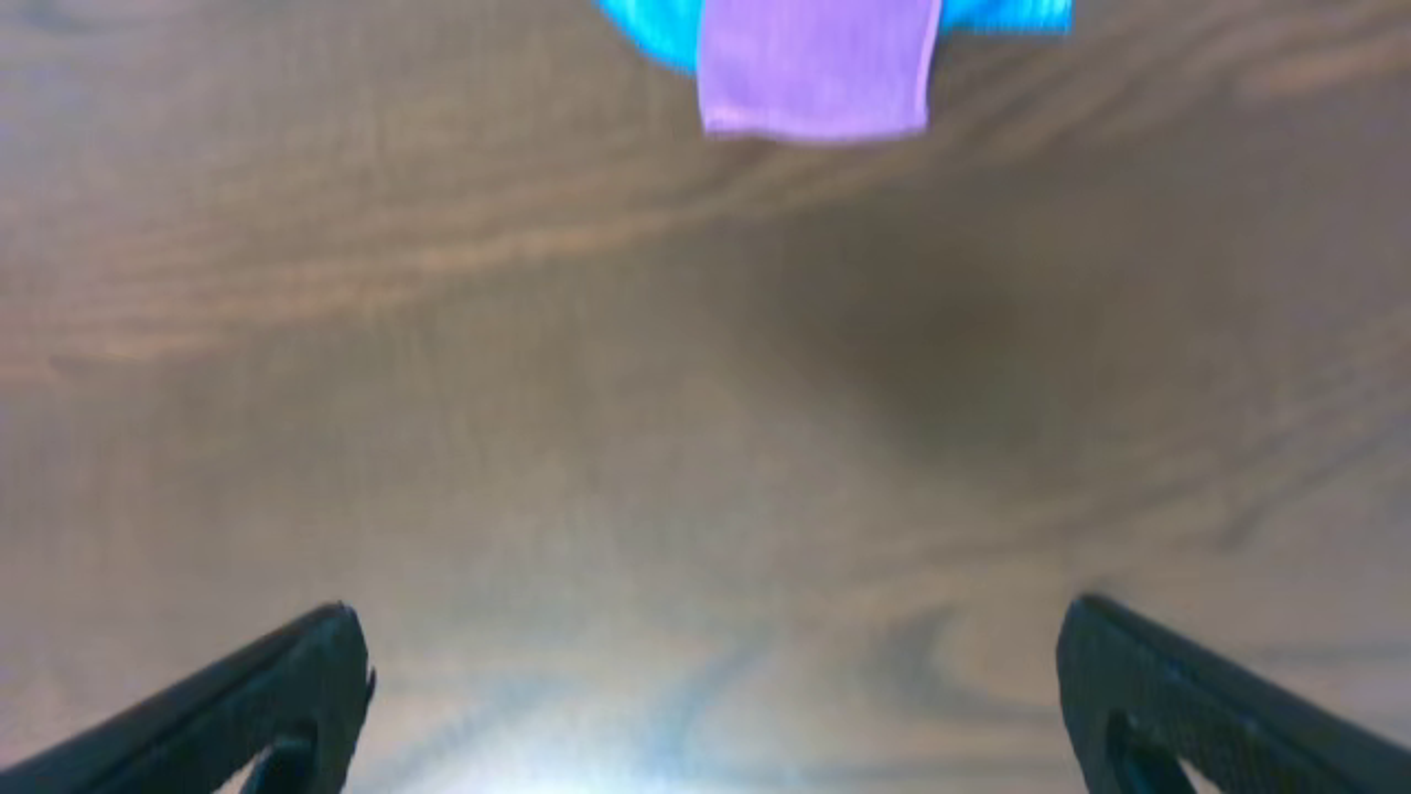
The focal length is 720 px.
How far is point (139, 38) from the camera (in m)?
0.404
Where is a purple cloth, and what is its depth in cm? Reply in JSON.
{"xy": [810, 65], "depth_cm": 32.0}
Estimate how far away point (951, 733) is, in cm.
25.7
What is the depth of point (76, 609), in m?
0.319
